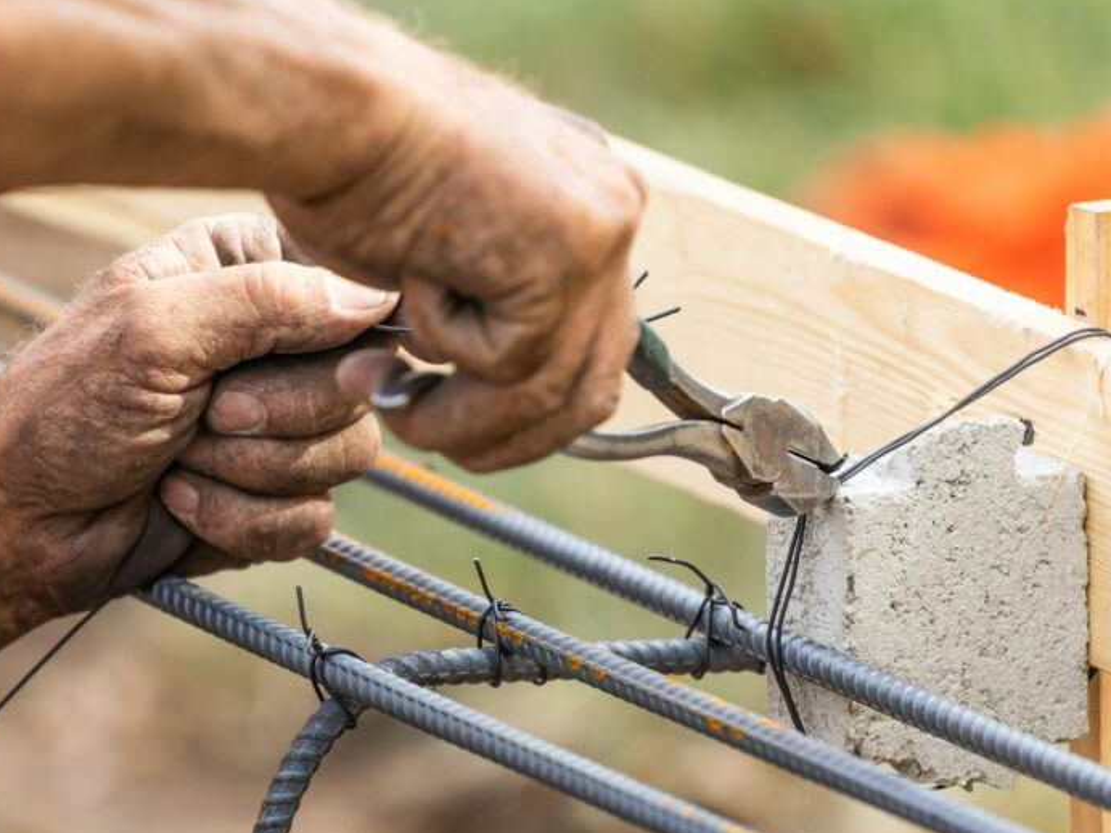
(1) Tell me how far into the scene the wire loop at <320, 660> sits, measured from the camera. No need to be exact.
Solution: About 754 millimeters
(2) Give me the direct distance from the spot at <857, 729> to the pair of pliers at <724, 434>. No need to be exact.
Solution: About 86 millimeters
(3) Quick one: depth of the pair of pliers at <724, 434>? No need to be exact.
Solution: About 741 millimeters
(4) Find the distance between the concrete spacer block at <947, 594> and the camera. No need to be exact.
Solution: About 778 millimeters
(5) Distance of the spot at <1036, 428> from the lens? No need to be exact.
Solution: About 794 millimeters
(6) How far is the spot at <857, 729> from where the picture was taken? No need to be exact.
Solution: About 770 millimeters
